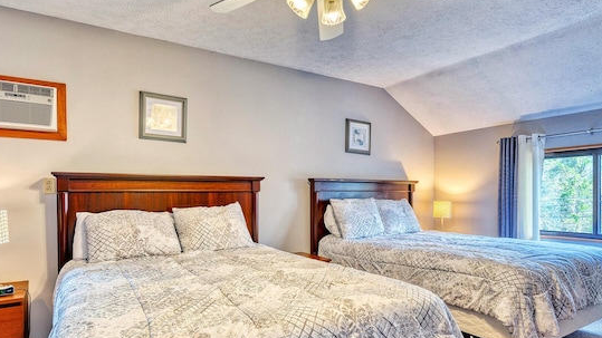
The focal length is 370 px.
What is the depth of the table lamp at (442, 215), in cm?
484.8
